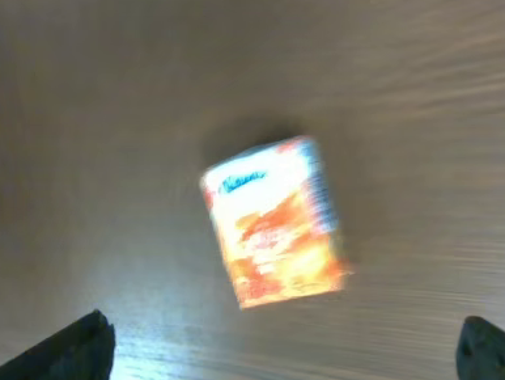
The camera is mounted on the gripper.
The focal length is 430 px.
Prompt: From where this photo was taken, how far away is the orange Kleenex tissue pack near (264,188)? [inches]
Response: 9 inches

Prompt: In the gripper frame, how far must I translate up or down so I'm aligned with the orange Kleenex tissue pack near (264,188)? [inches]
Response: 1 inch down

